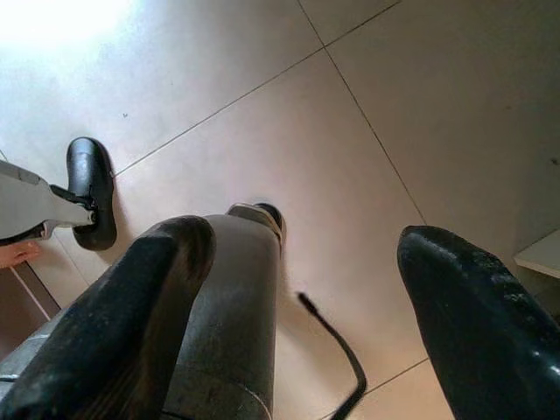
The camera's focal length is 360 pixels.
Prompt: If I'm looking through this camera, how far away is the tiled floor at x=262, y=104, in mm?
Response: 588 millimeters

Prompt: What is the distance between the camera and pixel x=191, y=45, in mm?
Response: 592 millimeters

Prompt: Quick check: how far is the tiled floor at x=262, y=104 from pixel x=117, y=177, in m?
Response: 0.27 meters

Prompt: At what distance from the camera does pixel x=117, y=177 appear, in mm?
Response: 596 millimeters

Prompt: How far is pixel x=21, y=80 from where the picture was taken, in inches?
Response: 23 inches

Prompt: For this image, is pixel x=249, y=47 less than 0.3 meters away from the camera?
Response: no

